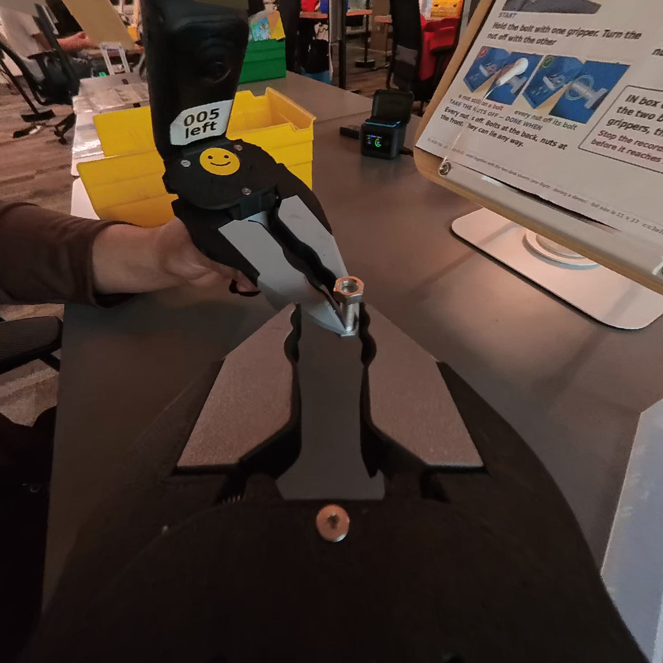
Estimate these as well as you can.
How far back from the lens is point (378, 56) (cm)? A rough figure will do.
488 cm
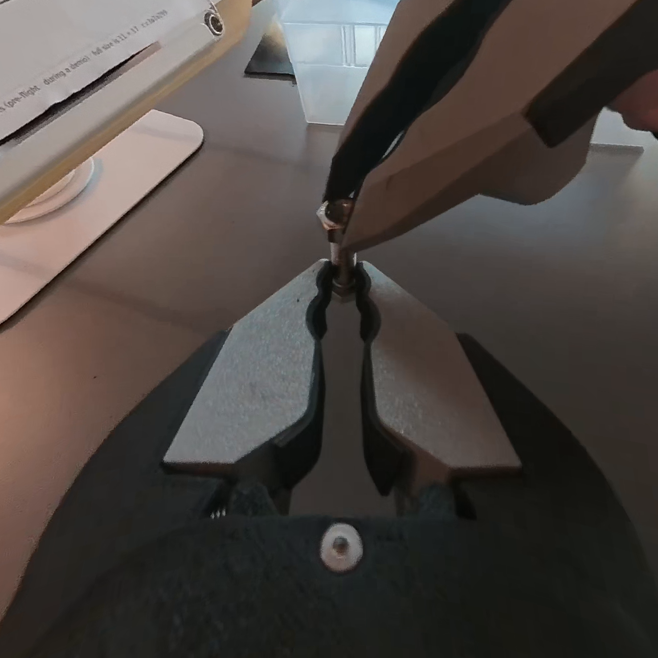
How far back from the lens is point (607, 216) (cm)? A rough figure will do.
22 cm
